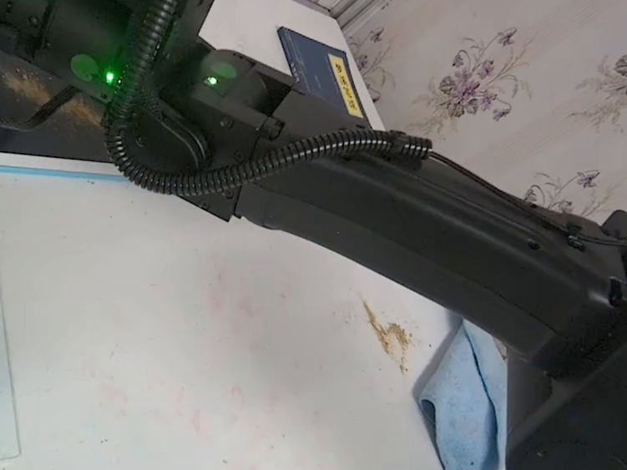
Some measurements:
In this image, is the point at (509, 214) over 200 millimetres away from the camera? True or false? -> True.
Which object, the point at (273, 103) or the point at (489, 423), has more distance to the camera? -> point at (489, 423)
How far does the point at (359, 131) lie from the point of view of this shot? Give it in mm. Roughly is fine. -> 263
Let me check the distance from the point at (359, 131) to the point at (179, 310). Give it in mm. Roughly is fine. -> 206
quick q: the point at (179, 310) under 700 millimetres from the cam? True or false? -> True.
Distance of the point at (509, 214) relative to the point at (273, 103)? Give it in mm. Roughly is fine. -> 121
